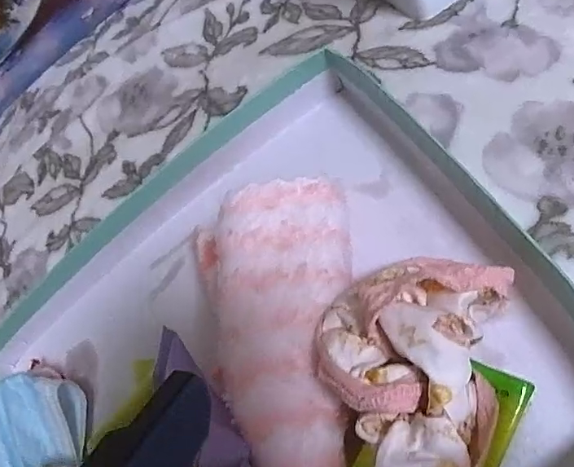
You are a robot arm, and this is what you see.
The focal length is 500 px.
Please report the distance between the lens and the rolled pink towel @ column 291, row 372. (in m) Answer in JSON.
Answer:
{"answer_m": 0.162}
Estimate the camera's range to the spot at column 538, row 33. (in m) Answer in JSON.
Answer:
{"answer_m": 0.233}
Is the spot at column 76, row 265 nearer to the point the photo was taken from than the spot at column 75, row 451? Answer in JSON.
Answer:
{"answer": false}
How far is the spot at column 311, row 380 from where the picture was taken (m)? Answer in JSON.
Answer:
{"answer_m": 0.161}
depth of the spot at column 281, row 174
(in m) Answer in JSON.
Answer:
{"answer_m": 0.262}
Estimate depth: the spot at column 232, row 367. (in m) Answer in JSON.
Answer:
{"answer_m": 0.168}
